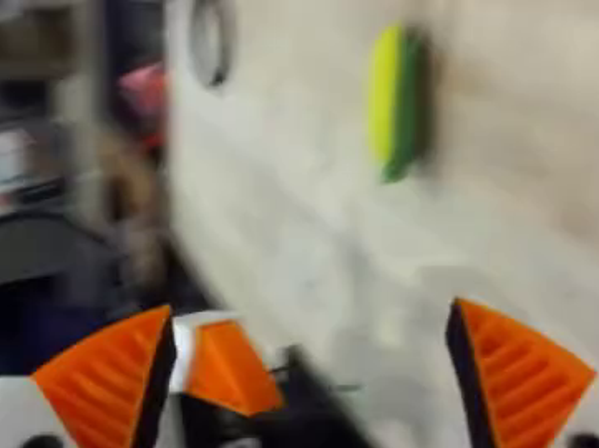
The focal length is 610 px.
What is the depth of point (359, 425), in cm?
52.9
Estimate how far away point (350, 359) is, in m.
0.523
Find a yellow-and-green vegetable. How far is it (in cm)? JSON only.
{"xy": [394, 92], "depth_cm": 36.6}
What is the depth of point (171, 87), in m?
0.842
